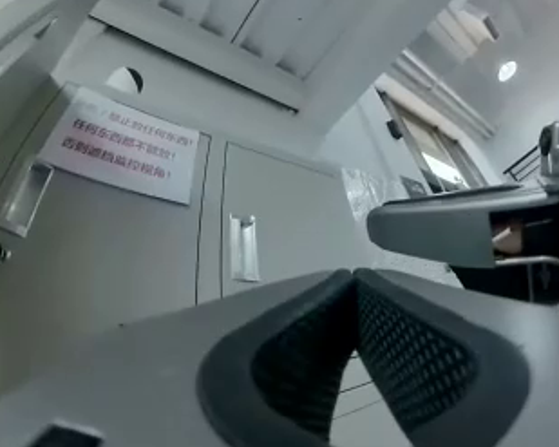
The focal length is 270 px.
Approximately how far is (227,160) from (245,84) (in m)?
1.05

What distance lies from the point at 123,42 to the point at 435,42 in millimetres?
4553

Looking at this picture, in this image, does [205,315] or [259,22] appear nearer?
[205,315]

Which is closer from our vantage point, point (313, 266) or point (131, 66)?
point (313, 266)

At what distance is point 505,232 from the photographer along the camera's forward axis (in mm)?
97

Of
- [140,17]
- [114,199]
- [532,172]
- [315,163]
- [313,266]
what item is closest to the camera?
[114,199]

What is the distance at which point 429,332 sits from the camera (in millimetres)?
72

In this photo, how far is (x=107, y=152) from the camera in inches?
14.58

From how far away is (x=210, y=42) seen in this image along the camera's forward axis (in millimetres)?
1190

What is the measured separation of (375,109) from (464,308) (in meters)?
2.59

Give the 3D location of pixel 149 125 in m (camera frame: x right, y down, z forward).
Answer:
(-0.219, -0.145, 0.427)

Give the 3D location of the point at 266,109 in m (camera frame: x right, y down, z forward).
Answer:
(-0.087, -0.600, 1.399)

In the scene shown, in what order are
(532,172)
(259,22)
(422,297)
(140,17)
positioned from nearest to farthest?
1. (422,297)
2. (140,17)
3. (259,22)
4. (532,172)

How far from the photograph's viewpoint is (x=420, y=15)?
0.90m

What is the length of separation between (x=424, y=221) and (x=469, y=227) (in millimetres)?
23

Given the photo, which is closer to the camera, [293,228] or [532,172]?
[293,228]

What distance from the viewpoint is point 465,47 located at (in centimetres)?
339.2

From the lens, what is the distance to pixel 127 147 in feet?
1.28

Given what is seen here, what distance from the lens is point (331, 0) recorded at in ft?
3.51

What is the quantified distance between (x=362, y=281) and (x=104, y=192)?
0.36 meters

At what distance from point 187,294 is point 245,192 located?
0.626ft

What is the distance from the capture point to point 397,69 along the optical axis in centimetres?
352.9

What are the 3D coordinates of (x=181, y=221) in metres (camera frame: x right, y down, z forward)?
(-0.134, 0.001, 0.392)
